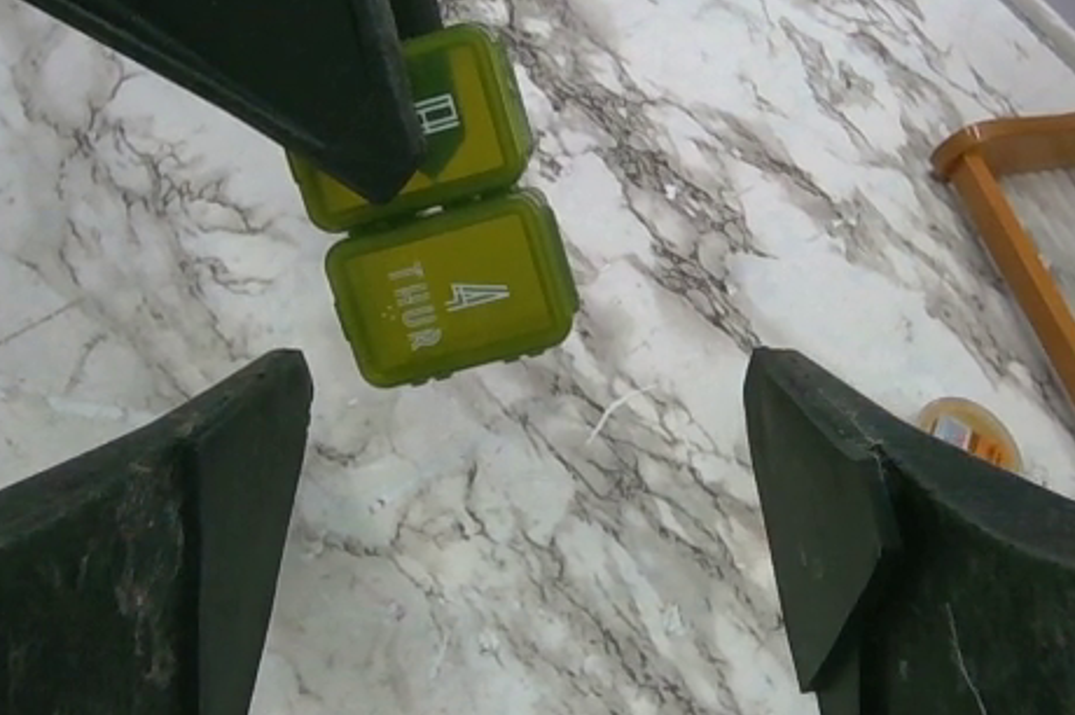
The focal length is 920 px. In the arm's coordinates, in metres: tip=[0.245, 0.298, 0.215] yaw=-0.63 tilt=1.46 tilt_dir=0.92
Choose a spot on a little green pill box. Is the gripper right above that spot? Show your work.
Little green pill box: at (463, 288)
Going straight down, the gripper lands at: (398, 619)
Error right in the image ≈ -0.010 m (measured parallel to the ground, though from here the point appears right of the landing spot)
Error up in the image ≈ 0.017 m
Image right, in the arm's axes = (cos(yaw), sin(yaw)) = (cos(-0.63), sin(-0.63)) = (0.808, -0.589)
Image up, in the arm's axes = (-sin(yaw), cos(yaw)) = (0.589, 0.808)
Move = error right × image right + error up × image up = -0.010 × (0.808, -0.589) + 0.017 × (0.589, 0.808) = (0.002, 0.020) m
Target = tip + move = (0.245, 0.298) + (0.002, 0.020) = (0.247, 0.318) m
Distance to move = √(0.002² + 0.020²) = 0.02010 m
Lined up (within 0.02 m)? 0.02010 ≥ 0.02, so no
